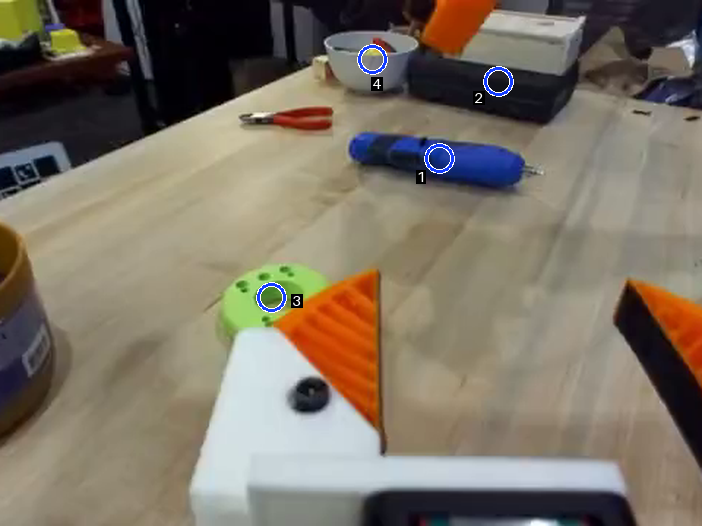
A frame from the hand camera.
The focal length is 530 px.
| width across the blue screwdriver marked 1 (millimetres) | 46 |
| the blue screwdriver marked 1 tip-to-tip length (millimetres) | 227 |
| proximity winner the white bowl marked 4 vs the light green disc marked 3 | light green disc |
